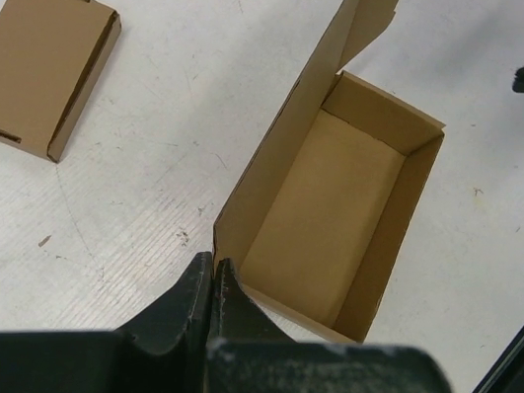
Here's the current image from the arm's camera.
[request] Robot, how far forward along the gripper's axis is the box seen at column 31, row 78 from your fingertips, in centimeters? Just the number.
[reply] 18.7
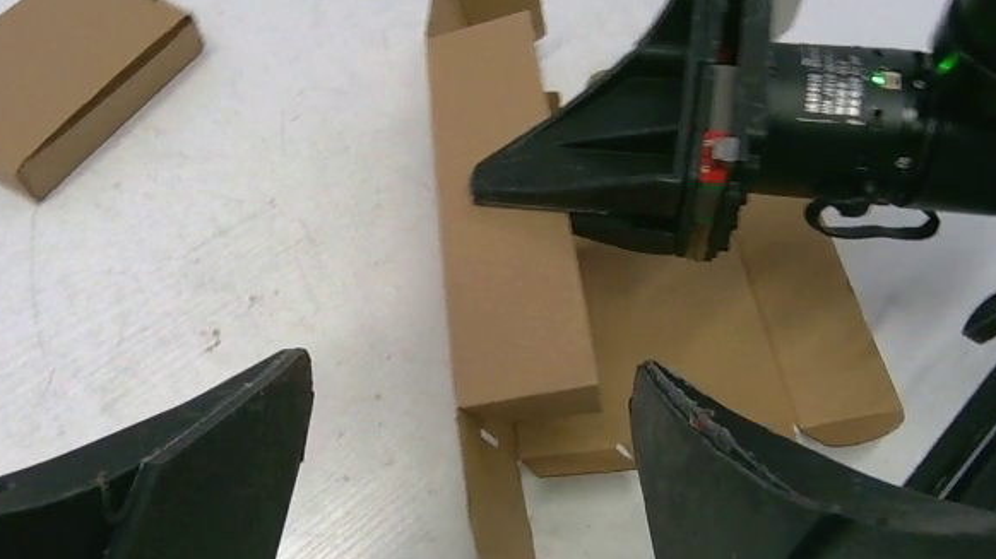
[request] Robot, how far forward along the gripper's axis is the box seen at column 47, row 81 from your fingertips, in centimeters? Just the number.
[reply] 21.5
